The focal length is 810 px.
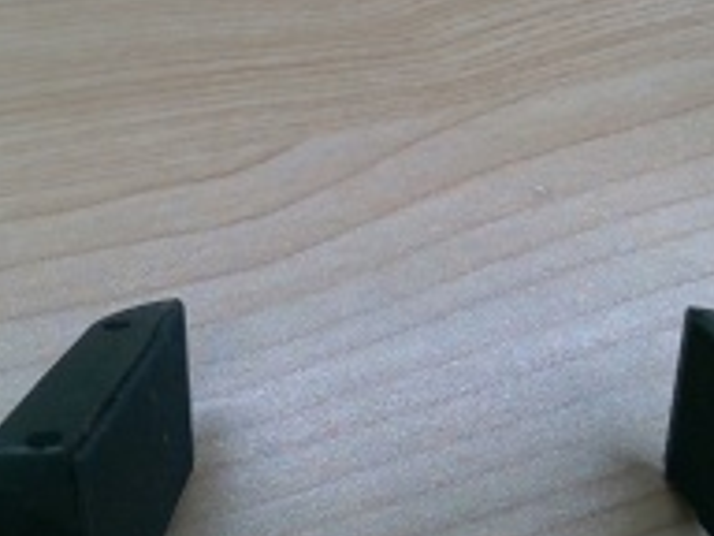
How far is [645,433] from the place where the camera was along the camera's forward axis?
0.115m

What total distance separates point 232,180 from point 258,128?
0.039 feet

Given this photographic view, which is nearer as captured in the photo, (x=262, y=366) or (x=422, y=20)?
(x=262, y=366)

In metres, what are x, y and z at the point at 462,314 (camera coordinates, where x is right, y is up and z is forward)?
(0.016, -0.007, 0.124)

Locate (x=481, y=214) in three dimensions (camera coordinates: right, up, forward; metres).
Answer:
(0.020, 0.009, 0.134)

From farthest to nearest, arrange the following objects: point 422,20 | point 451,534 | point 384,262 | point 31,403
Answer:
point 422,20
point 384,262
point 451,534
point 31,403

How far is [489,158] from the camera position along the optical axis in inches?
5.51

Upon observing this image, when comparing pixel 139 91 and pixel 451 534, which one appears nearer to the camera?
pixel 451 534

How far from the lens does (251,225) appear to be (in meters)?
0.131

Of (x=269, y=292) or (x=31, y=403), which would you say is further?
(x=269, y=292)

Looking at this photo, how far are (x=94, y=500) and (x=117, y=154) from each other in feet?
0.270

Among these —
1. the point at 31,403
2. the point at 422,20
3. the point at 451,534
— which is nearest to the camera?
the point at 31,403

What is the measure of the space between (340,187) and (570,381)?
49 millimetres

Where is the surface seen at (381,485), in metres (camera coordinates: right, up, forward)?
(0.003, -0.030, 0.109)

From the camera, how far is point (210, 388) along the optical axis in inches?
4.55

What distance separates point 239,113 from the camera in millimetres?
143

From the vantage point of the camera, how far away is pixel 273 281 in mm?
125

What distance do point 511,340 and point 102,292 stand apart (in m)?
0.063

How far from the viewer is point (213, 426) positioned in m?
0.113

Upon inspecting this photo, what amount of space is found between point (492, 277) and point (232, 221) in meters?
0.043

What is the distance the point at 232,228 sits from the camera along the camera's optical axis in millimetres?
130

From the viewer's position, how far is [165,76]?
147 millimetres

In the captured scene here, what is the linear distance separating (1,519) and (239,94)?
0.095 m
